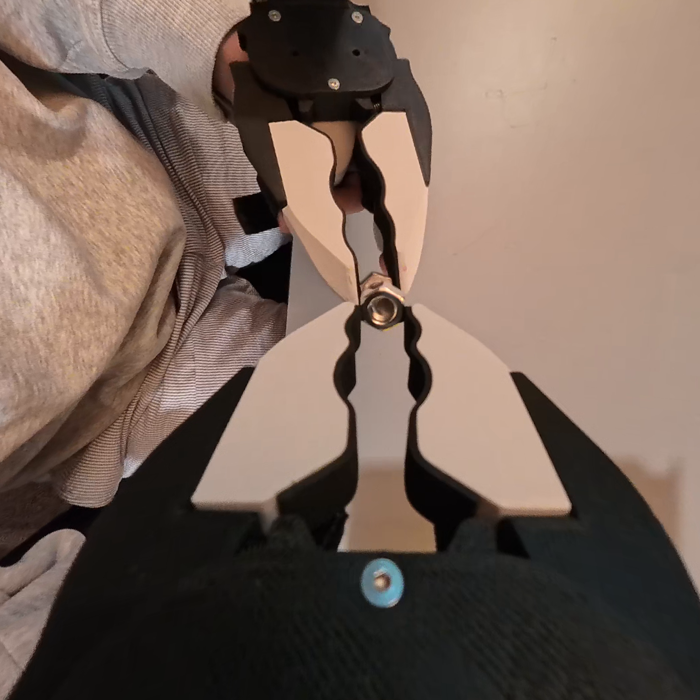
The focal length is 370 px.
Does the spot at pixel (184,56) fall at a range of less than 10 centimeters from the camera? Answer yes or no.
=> No
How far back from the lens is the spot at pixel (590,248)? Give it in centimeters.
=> 28.9 centimeters
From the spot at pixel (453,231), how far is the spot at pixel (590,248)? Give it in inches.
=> 4.7 inches
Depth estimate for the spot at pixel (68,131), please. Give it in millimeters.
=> 264 millimeters
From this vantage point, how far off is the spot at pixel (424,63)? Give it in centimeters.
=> 28.0 centimeters
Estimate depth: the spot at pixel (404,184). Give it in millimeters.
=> 172 millimeters
